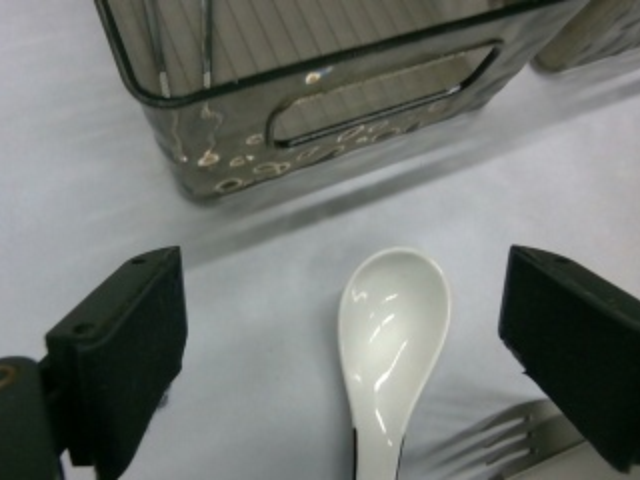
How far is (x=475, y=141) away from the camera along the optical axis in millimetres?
203

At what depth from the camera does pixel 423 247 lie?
18.5 cm

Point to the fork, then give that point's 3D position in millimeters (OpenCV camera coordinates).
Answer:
(505,441), at (72, 78, 169)

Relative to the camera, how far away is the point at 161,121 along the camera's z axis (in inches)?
4.31

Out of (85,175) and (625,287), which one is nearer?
(85,175)

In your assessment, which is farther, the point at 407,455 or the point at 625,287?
the point at 625,287

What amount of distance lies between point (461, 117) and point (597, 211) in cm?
7.7

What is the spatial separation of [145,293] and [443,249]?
0.454 feet

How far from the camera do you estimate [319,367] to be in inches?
6.52

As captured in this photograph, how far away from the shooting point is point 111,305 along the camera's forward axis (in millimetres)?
71

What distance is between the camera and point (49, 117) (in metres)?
0.17

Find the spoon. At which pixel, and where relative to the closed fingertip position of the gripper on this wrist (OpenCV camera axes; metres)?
[393, 347], offset (0.021, 0.034, 0.056)

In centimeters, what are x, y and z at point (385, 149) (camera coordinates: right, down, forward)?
(2.9, -4.1, 19.4)

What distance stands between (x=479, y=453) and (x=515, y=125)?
0.15 metres

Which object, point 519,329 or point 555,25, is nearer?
point 519,329

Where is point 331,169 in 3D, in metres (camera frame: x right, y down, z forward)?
(0.005, -0.031, 0.187)

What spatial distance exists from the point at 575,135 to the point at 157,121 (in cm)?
19.6

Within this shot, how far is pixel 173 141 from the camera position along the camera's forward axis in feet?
0.39

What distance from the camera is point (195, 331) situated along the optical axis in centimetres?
16.2
